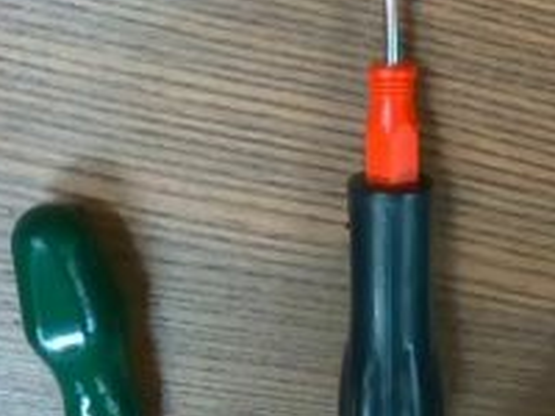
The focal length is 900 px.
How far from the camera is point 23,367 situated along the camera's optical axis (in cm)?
21.9

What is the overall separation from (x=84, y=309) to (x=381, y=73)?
0.254 ft

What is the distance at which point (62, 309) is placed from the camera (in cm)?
19.2

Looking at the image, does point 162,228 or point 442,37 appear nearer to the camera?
point 442,37

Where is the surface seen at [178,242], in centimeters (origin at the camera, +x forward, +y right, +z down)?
(20.4, -2.1, 0.8)

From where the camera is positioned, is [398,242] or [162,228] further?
[162,228]

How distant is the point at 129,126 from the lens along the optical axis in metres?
0.197

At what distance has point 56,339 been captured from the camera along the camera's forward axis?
194mm

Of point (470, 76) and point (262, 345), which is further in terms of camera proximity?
point (262, 345)

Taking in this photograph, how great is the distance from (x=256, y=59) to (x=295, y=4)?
14 mm

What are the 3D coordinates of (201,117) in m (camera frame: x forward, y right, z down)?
(0.195, -0.015, -0.019)

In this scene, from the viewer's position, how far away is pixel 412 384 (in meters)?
0.188

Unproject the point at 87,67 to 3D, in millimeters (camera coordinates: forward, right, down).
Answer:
(195, -38, -29)

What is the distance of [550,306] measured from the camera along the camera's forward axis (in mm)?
197

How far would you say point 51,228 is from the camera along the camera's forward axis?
191 millimetres

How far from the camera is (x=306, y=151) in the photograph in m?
0.194

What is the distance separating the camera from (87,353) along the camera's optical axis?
0.196 metres

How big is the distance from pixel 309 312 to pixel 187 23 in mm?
68

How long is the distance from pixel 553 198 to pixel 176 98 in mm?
83

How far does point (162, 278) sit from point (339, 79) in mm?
60

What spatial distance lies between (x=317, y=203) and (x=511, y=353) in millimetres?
57
